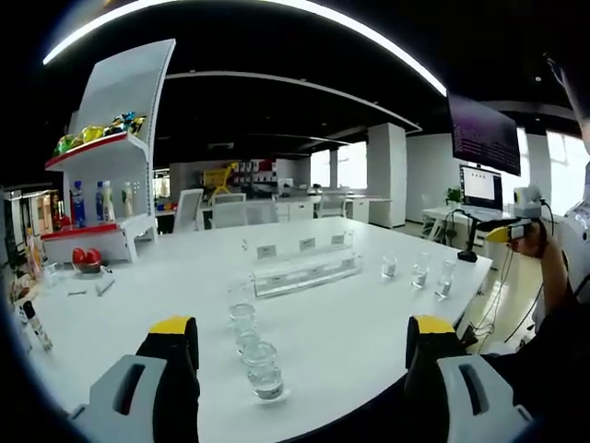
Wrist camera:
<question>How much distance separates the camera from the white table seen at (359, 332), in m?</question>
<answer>0.318</answer>
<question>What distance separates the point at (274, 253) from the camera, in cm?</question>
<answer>50.4</answer>
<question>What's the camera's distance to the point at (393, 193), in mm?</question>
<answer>4180</answer>
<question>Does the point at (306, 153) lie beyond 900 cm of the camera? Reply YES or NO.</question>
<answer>NO</answer>
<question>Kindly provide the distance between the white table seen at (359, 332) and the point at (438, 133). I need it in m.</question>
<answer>5.672</answer>
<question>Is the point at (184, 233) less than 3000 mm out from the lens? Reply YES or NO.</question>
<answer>YES</answer>
